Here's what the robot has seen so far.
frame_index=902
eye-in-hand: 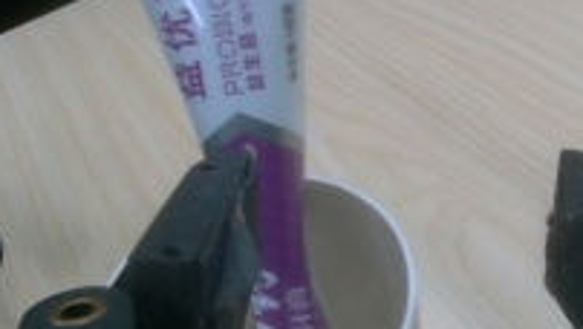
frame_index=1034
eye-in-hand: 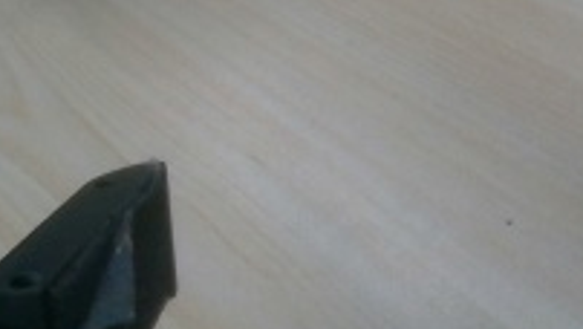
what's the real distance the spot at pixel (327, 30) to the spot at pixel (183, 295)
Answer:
Approx. 93 mm
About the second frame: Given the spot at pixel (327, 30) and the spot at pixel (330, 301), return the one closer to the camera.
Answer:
The spot at pixel (330, 301)
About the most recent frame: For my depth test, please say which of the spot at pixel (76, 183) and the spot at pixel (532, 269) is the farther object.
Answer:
The spot at pixel (76, 183)
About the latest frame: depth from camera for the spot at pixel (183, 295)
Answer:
Approx. 158 mm
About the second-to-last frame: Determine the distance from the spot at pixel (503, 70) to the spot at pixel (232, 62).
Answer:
Approx. 244 mm
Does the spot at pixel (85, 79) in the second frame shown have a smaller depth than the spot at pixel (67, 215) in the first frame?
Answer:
Yes
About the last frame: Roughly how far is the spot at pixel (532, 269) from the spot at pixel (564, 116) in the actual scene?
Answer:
Approx. 47 mm
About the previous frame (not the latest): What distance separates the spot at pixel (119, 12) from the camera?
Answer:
Approx. 478 mm
